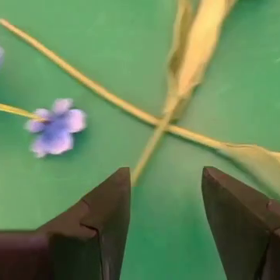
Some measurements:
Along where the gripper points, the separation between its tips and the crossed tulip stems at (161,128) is 4.2 centimeters.
